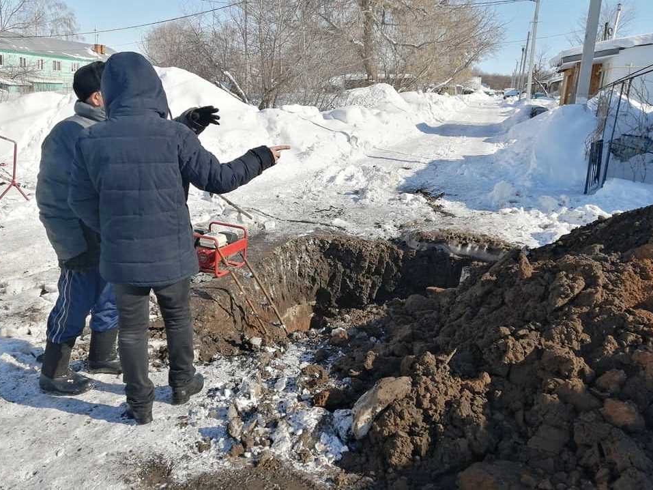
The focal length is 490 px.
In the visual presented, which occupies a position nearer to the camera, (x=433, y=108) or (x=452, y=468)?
(x=452, y=468)

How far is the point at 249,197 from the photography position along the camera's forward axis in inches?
321

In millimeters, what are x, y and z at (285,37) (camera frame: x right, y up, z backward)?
(-1316, 6660, -15739)

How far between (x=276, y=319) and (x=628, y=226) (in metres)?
3.34

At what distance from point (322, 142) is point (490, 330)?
915cm

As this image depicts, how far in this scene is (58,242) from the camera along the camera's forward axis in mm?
2872

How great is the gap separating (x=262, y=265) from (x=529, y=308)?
3042 millimetres

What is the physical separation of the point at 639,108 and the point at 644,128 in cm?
55

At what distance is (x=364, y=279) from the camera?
6.15m

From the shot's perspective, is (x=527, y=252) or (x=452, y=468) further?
(x=527, y=252)

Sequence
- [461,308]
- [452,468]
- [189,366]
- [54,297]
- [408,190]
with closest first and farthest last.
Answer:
[452,468] < [189,366] < [461,308] < [54,297] < [408,190]

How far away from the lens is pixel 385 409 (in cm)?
269

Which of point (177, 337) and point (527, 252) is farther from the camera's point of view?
point (527, 252)

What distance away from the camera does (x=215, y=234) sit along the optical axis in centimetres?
364

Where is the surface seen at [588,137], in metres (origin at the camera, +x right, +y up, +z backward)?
(5.35, 2.20, -10.17)

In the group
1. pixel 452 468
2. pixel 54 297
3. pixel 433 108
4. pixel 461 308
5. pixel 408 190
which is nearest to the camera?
pixel 452 468

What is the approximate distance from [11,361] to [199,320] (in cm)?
138

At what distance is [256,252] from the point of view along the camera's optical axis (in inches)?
222

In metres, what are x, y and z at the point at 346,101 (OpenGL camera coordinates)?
(0.81, 5.92, -20.29)

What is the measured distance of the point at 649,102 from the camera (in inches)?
402

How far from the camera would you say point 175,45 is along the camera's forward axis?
1910 cm

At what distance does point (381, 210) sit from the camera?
7.57m

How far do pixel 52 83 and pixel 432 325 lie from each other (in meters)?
39.0
